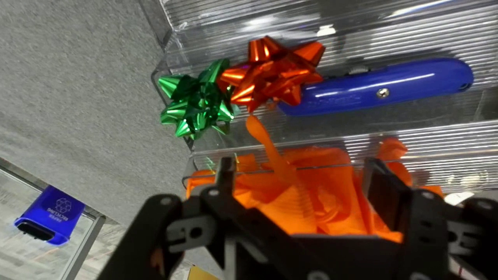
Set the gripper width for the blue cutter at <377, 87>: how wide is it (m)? 0.025 m.
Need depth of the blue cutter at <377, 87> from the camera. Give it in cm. 19.8 cm.
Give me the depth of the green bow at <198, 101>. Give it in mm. 207 mm.
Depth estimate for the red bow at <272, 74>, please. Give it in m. 0.191 m.
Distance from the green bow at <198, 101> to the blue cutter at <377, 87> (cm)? 12.6 cm.
